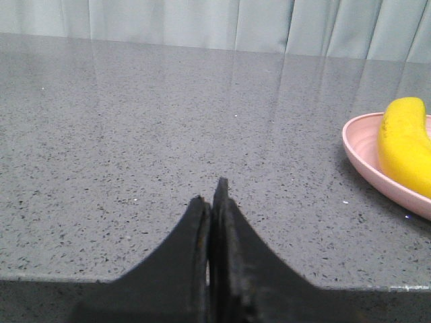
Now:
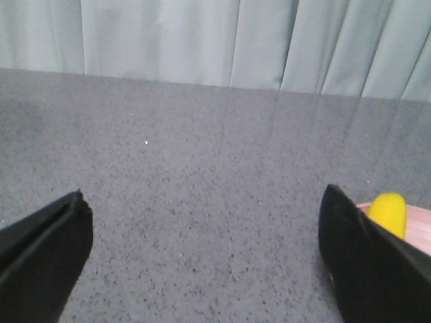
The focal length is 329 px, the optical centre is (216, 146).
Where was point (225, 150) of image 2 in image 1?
[233, 88]
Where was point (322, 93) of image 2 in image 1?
[328, 55]
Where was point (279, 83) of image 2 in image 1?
[284, 46]
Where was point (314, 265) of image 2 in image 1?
[329, 162]
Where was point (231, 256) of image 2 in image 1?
[244, 154]
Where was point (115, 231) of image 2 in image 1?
[125, 135]
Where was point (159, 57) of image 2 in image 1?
[164, 20]
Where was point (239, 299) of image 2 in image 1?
[254, 181]
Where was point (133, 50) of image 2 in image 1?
[138, 13]
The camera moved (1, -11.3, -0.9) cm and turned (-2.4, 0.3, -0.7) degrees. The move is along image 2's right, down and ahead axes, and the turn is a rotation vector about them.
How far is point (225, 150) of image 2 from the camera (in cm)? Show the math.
In image 1: (233, 88)
Lens distortion: small
With the camera's turn undone = (233, 88) rotated by (2.4, -0.3, 0.7) degrees = (232, 74)
Parallax in y = 74 - 150 = -76 px
Pixels from centre = 74 - 146 = -72 px
Depth = (focal length * move down - pixels from centre * move ahead) / parallax = (329 * (-11.3) - (-72) * (-0.9)) / (-76) = (-3717.7 - 64.8) / (-76) = -3782.5 / (-76) = 49.8 cm
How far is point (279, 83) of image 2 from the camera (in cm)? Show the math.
In image 1: (284, 46)
Lens distortion: small
With the camera's turn undone = (284, 46) rotated by (2.4, -0.3, 0.7) degrees = (284, 32)
Parallax in y = 32 - 83 = -51 px
Pixels from centre = 32 - 146 = -114 px
Depth = (focal length * move down - pixels from centre * move ahead) / parallax = (329 * (-11.3) - (-114) * (-0.9)) / (-51) = (-3717.7 - 102.6) / (-51) = -3820.3 / (-51) = 74.9 cm
